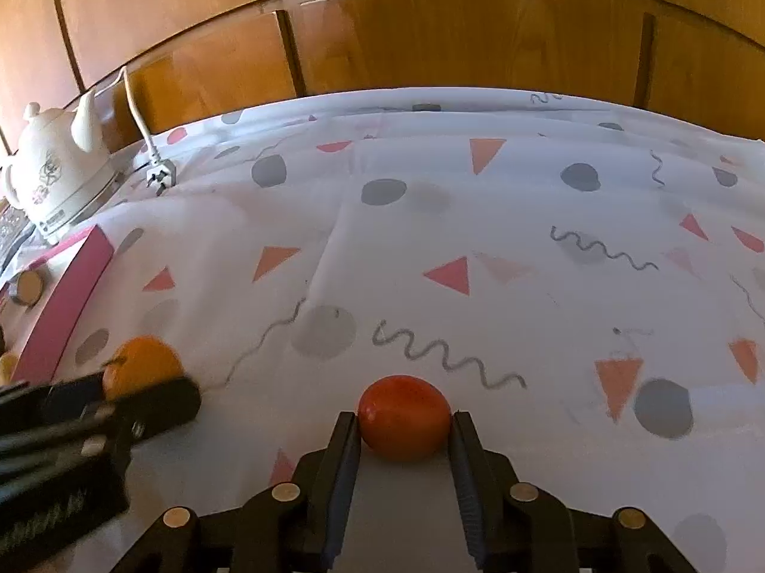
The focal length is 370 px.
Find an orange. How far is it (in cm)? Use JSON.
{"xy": [144, 361], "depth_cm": 12.0}
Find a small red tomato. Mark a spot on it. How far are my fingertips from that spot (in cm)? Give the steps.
Where the fingertips would meet: at (405, 424), depth ≈ 12.9 cm
Small red tomato: at (403, 412), depth ≈ 11.0 cm
Ahead = object depth − fingertip depth = 11.0 − 12.9 = -1.9 cm
Right of the fingertips ≈ -0.1 cm
Down from the fingertips ≈ -0.9 cm
Straight-line distance = √(ahead² + right² + down²) = √((-1.9)² + (-0.1)² + (-0.9)²) = 2.1 cm
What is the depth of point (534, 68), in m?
0.295
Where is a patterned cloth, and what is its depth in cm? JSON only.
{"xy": [644, 302], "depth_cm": 15.8}
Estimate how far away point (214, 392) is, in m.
0.145
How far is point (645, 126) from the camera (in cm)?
27.7
